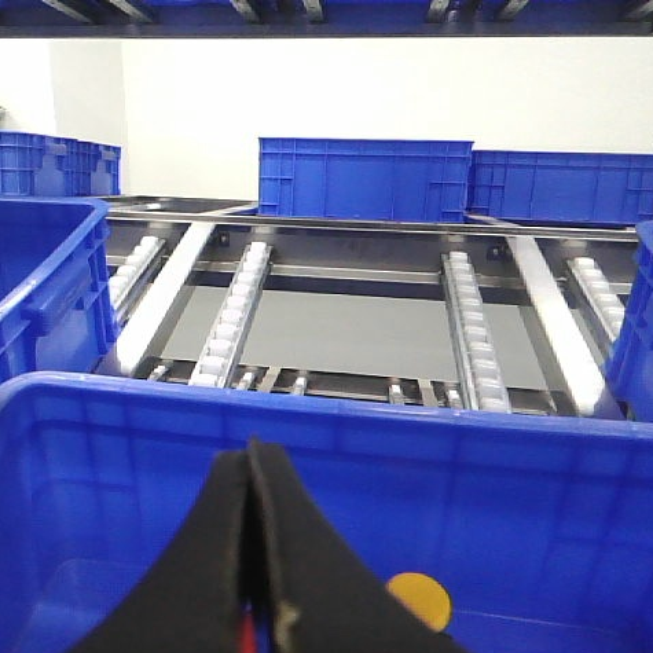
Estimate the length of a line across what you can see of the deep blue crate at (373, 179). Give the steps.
True span ≈ 42.6 cm
Opposite edges: (261, 178), (467, 182)
Apparent span = √((467 − 261)² + (182 − 178)²) = 206 px
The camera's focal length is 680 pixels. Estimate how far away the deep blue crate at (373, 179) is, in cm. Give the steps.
Depth = focal length × true span ÷ apparent span = 680 × 42.6 ÷ 206 = 140.6 cm
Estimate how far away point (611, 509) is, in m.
0.40
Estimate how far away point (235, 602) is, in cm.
7.2
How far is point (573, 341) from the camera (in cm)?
75.2
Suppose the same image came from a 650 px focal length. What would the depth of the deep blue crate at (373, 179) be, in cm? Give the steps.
Depth = focal length × true span ÷ apparent span = 650 × 42.6 ÷ 206 = 134.4 cm
